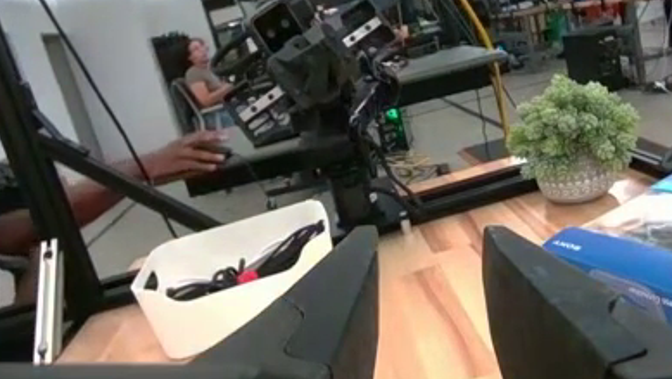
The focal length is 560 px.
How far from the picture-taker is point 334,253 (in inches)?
3.65

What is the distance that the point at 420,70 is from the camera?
46.45 inches

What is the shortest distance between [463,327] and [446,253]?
15.3cm

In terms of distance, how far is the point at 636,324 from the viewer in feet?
0.213

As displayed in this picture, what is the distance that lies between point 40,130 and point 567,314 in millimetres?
730

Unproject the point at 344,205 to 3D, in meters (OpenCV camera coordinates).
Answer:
(0.013, 0.019, 0.721)

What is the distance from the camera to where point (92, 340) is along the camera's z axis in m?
0.671

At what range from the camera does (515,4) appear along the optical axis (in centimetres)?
527.4

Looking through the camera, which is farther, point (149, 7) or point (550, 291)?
point (149, 7)

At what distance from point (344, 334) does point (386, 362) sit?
417 mm

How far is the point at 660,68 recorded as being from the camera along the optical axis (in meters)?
4.490

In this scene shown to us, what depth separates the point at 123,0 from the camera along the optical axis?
16.250ft

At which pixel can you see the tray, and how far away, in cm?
(182, 312), 53.9 cm

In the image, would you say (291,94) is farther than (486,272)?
Yes

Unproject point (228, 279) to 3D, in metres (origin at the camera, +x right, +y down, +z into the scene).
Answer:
(-0.110, 0.093, 0.604)

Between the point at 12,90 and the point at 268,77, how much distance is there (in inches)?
12.61

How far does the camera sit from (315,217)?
648mm

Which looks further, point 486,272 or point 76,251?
point 76,251
